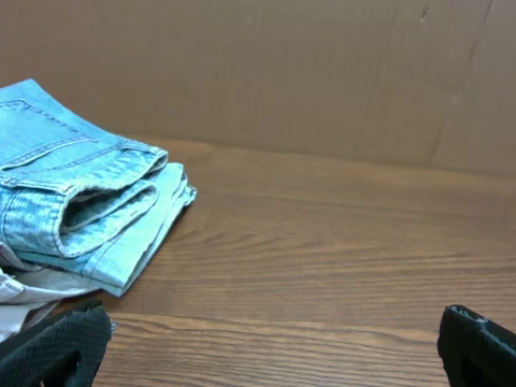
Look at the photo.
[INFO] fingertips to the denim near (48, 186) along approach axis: 0.16 m
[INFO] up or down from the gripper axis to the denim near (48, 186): Down
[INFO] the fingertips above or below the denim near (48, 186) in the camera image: Below
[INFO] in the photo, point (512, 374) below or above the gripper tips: Below
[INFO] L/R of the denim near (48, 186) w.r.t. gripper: Left
